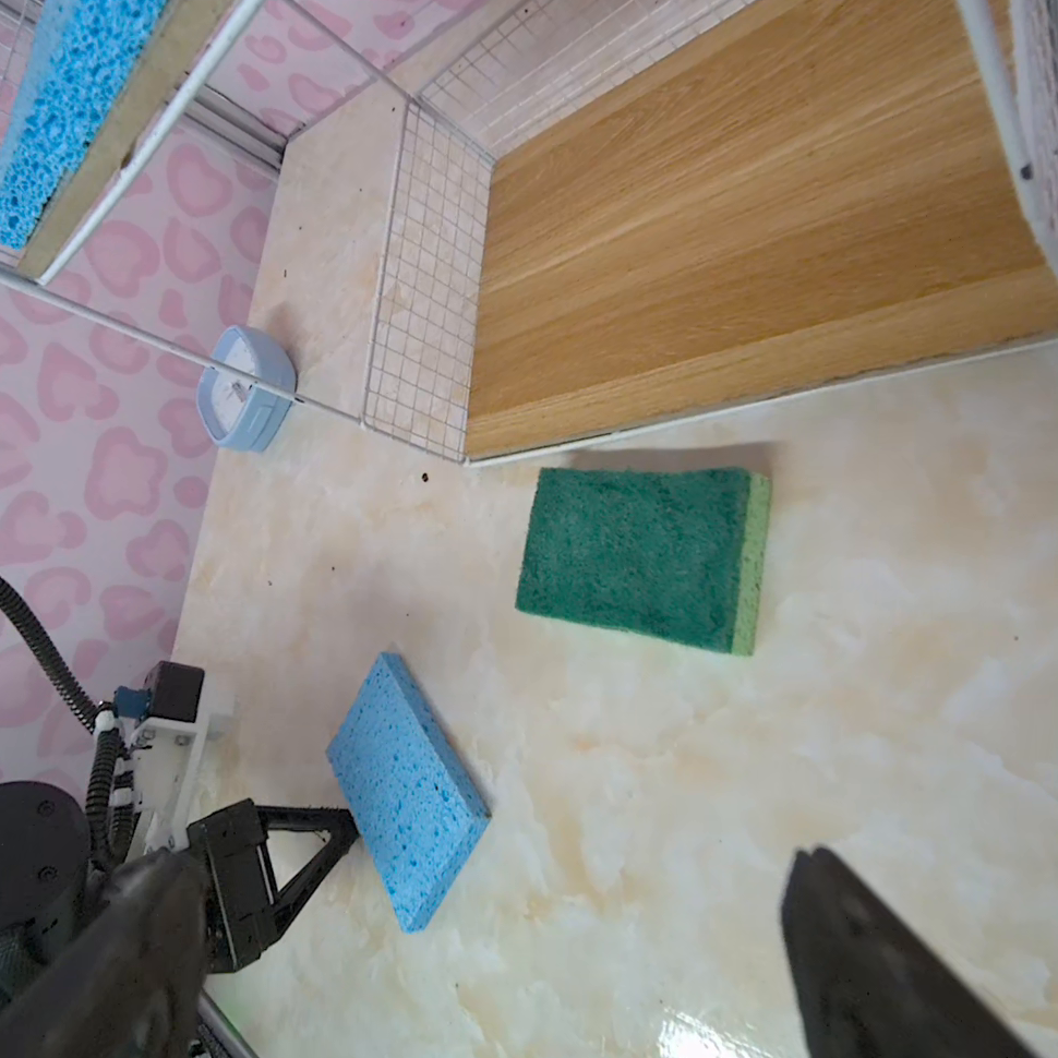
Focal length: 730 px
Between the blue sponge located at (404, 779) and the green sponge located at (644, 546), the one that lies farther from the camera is the blue sponge.
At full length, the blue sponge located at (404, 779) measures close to 0.120 meters.
